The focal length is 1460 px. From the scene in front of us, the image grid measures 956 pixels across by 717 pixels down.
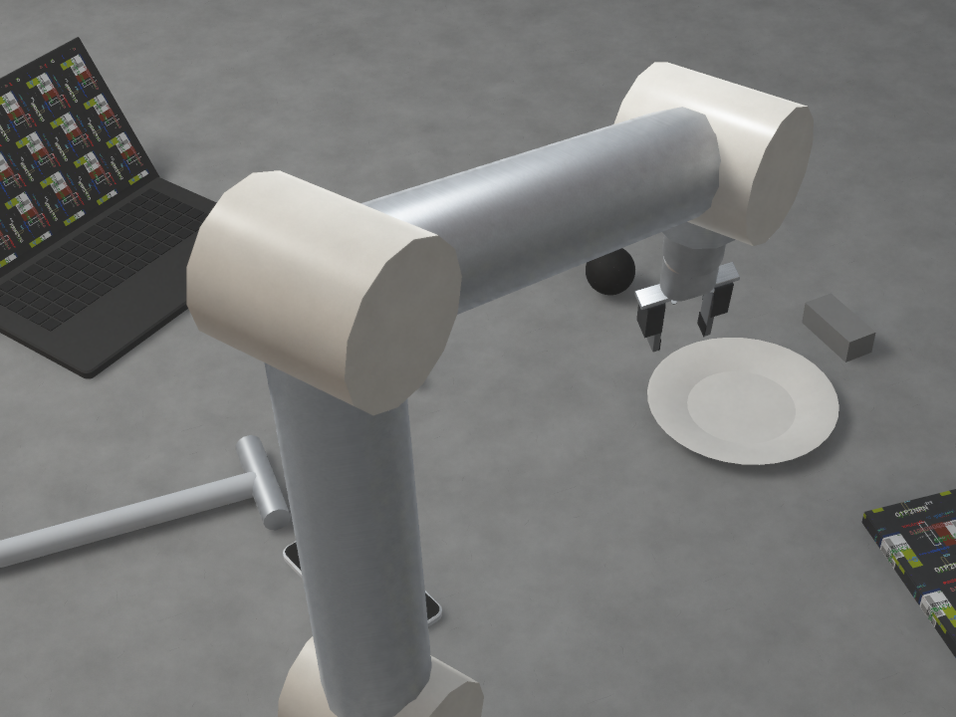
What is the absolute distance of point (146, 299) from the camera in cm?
166.0

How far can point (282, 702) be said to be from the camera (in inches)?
42.44

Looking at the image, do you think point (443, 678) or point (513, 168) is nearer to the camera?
point (513, 168)

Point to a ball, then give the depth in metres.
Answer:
[610, 272], 1.632 metres

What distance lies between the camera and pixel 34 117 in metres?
1.740

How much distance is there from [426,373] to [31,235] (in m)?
1.026

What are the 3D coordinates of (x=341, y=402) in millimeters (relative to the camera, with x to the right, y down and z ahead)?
(-78, 25, 831)

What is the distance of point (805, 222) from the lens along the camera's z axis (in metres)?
1.773

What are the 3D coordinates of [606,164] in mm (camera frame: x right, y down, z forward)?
(83, -125, 943)

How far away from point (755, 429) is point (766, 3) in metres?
0.947

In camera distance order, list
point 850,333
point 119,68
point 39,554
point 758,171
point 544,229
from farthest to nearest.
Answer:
point 119,68, point 850,333, point 39,554, point 758,171, point 544,229

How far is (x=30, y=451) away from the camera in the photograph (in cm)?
149.1

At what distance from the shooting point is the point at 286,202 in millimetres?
802

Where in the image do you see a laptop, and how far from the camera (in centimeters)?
(85, 219), 177.5 centimeters

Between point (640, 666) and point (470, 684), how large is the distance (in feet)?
0.823

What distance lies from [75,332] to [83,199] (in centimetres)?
23.0

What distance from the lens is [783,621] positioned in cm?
130.9

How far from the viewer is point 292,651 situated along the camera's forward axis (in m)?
1.292

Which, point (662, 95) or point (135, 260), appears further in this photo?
point (135, 260)
